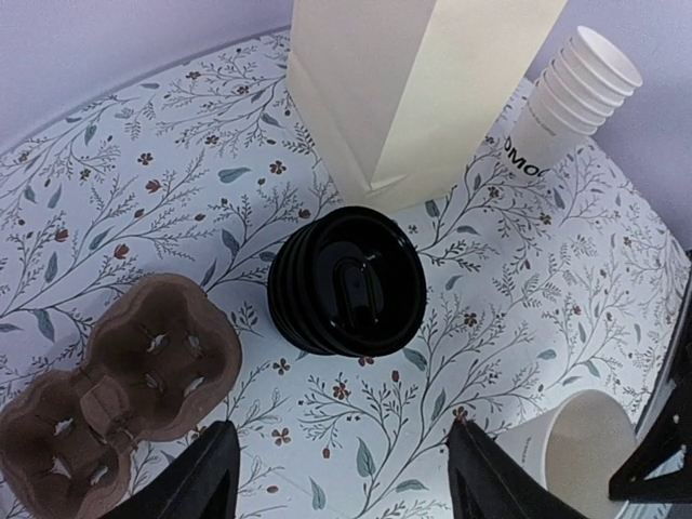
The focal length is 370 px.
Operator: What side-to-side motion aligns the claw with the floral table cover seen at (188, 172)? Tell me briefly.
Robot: For the floral table cover: 6.1 inches left.
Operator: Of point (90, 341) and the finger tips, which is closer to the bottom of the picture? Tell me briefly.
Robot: The finger tips are closer to the bottom edge than point (90, 341).
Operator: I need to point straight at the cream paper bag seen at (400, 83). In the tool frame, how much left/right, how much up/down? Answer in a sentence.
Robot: It's 1.3 inches right and 3.6 inches up in the gripper's frame.
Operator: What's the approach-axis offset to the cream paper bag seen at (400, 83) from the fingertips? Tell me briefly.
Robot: About 6.5 inches.
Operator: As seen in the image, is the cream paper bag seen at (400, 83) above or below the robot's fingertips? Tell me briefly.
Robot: In the image, the cream paper bag seen at (400, 83) is above the robot's fingertips.
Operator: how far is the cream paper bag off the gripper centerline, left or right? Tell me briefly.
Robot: About 1.3 inches right.
